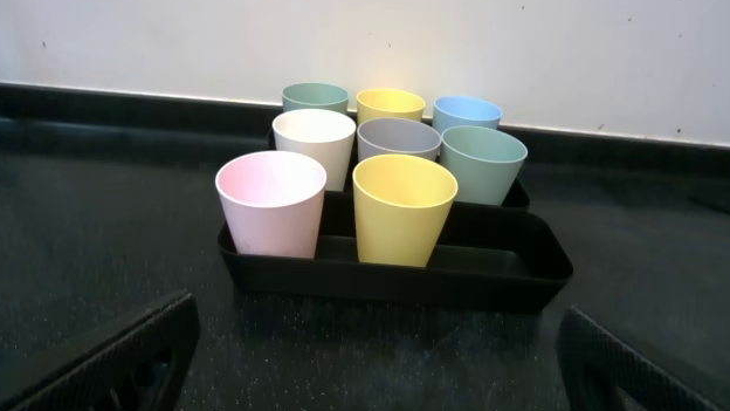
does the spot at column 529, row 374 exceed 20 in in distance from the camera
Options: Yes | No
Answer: No
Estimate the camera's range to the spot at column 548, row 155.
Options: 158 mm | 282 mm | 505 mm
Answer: 505 mm
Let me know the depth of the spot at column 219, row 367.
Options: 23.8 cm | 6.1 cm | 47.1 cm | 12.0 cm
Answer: 23.8 cm
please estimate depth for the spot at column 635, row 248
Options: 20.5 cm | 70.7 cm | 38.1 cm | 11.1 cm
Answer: 38.1 cm
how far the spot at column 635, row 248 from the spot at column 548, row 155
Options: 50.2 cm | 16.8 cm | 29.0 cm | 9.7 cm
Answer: 16.8 cm
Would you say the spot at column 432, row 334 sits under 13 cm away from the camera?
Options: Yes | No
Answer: No
